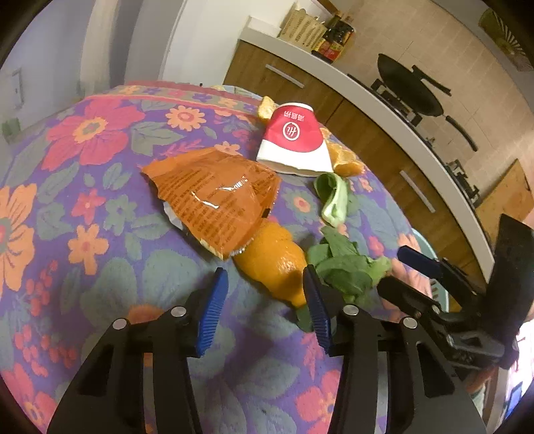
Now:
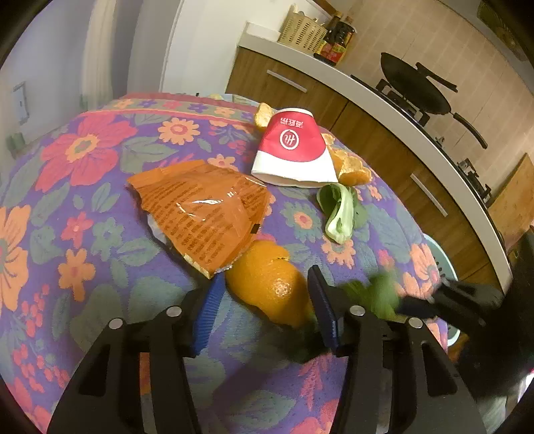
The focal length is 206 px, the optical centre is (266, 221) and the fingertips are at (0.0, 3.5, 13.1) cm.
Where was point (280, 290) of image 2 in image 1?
[283, 267]
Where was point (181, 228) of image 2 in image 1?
[197, 215]
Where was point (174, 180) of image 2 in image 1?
[187, 168]
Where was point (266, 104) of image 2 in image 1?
[268, 98]
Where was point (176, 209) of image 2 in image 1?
[192, 198]
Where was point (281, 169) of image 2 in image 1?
[283, 158]
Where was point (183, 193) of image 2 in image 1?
[198, 182]
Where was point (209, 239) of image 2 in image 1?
[223, 224]
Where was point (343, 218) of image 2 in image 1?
[337, 204]
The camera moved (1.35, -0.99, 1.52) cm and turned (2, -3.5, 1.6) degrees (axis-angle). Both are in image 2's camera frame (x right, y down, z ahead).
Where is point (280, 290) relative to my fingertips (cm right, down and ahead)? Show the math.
Same point in image 1: (283, 267)
Lens distortion: too large to triangulate
Estimated depth ~ 11.3 cm
Right of the camera ~ 0.8 cm
Down from the camera ~ 4.0 cm
Offset = (right, down, depth) - fingertips = (0.8, 4.0, 11.3) - (0.0, 3.5, 13.1) = (0.8, 0.5, -1.8) cm
Between the fingers? yes
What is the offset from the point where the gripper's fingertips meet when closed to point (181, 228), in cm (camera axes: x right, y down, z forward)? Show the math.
Same point in image 1: (197, 215)
Lens distortion: small
With the camera's turn undone = (197, 215) rotated by (-2, 3.5, -1.6) degrees = (211, 224)
Disparity in x = 211 - 181 = 30 px
Pixels from centre = 211 - 266 = -55 px
Depth = (focal length * move right - pixels from centre * move ahead) / disparity = (206 * 1.35 - (-55) * 1.52) / 30 = (278.1 - (-83.6)) / 30 = 361.7 / 30 = 12.1 cm
Right of the camera ~ -5.3 cm
Down from the camera ~ 0.4 cm
Offset = (right, down, depth) - fingertips = (-5.3, 0.4, 12.1) - (0.0, 3.5, 13.1) = (-5.3, -3.1, -1.0) cm
Between the fingers? no
